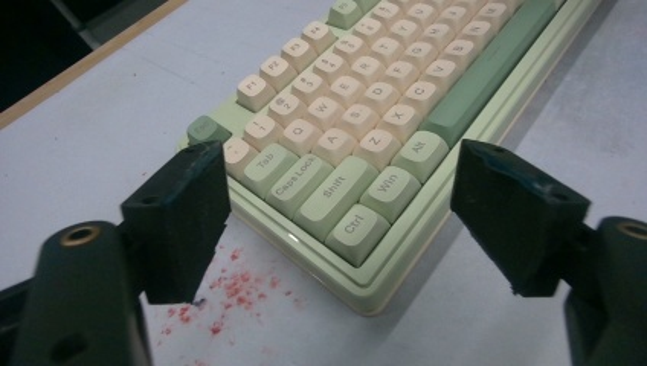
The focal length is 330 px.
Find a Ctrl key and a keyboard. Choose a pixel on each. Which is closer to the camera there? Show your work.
Ctrl key: at (356, 235), depth ≈ 13.0 cm
Keyboard: at (405, 75), depth ≈ 17.5 cm
Depths: 13.0 < 17.5
Answer: Ctrl key
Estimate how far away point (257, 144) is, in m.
0.171
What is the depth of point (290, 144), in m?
0.167
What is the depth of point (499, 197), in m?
0.083
